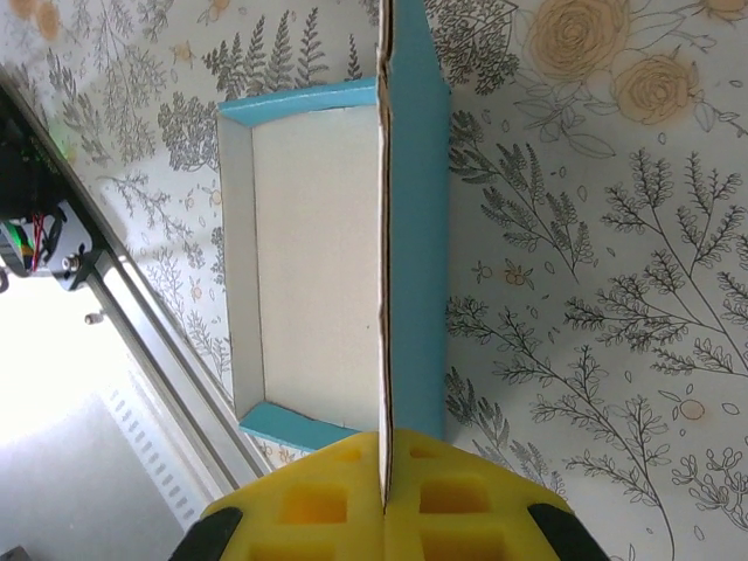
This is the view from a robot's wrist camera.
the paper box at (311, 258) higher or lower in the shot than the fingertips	higher
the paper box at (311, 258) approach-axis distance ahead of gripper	0.18 m
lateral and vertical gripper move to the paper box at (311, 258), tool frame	left: 0.04 m, down: 0.03 m
